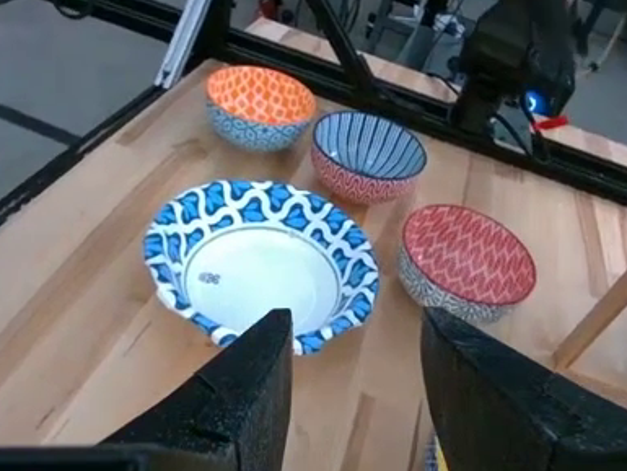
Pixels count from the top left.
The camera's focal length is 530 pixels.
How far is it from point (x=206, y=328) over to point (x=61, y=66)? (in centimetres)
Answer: 217.3
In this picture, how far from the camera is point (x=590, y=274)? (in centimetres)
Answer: 55.4
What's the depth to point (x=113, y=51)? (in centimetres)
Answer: 232.5
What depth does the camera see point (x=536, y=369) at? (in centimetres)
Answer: 7.9
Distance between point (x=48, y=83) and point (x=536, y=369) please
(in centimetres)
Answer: 230.1
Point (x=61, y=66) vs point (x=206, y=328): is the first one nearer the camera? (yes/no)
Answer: no
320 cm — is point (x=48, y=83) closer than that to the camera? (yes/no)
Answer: yes
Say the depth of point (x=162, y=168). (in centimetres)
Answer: 52.4
